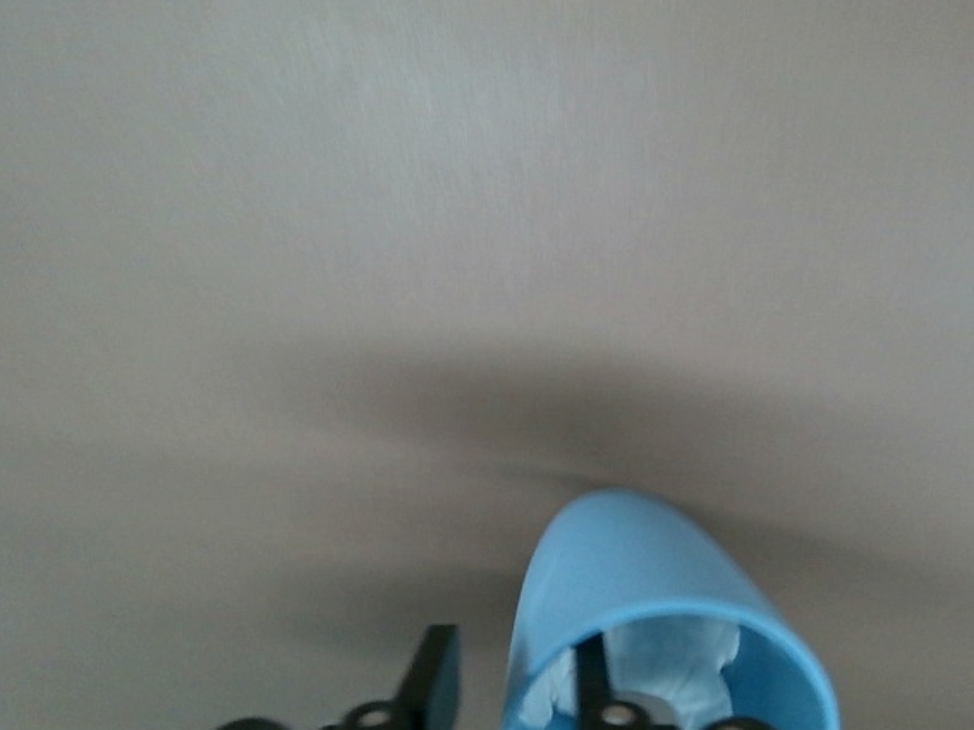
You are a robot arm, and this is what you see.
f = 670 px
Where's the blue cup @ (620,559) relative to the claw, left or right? Right for the blue cup @ (620,559).
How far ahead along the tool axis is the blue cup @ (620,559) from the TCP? Around 0.5 inches forward.
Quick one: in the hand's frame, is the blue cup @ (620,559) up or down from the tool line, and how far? It's 0.9 inches up.
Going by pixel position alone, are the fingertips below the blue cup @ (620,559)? Yes.
